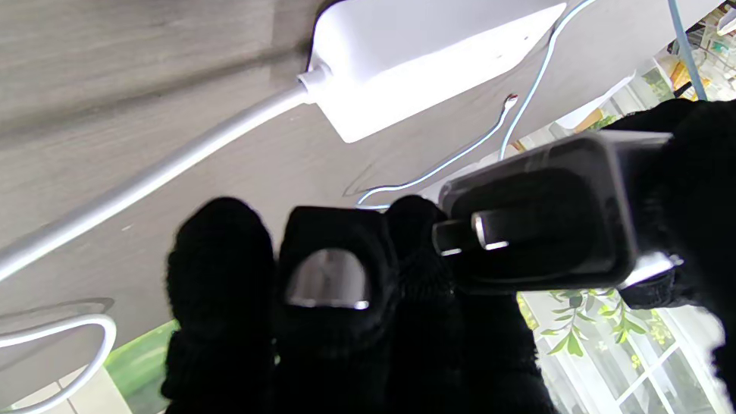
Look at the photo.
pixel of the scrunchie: Not in this picture
